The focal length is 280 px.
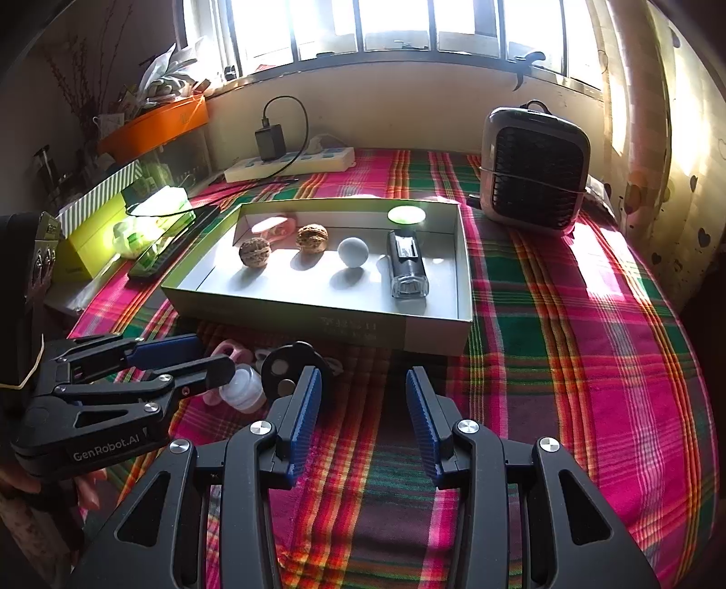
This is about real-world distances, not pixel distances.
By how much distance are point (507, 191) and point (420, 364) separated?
0.663 ft

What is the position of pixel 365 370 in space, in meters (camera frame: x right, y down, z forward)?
(0.003, 0.042, 0.171)

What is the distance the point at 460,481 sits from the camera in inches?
2.55

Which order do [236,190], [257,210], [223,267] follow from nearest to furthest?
[223,267]
[257,210]
[236,190]

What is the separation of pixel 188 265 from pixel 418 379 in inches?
8.99

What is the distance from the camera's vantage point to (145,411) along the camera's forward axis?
0.082 meters

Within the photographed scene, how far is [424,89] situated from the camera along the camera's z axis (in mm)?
406

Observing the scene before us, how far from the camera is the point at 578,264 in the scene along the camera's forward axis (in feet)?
0.737

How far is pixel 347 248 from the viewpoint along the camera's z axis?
227 mm

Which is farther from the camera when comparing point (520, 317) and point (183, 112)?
point (183, 112)

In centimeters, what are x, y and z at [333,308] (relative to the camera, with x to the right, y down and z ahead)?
(-1.6, 0.3, 16.0)

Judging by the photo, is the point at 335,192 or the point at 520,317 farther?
the point at 335,192

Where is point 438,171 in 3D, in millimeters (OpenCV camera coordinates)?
(126, -215, 404)

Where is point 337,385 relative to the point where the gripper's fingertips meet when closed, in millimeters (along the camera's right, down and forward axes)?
(-15, 14, 37)

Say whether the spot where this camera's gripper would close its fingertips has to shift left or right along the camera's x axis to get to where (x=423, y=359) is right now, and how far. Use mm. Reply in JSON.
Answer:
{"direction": "right", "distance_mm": 39}

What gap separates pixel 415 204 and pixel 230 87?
1.856 ft

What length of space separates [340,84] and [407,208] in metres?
0.401

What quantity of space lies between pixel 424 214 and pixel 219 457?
0.765 ft

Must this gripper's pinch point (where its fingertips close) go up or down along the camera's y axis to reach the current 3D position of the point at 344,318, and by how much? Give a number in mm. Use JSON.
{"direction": "up", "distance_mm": 28}

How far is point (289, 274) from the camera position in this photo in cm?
24.2

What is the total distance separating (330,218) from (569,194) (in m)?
0.252

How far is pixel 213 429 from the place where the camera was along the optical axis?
0.147 metres

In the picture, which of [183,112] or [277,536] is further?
[183,112]

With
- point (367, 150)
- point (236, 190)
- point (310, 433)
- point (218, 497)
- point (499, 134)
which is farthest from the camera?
point (367, 150)

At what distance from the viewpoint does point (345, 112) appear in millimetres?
469

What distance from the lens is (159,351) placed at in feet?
0.486

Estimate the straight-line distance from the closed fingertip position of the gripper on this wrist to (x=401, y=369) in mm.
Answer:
47
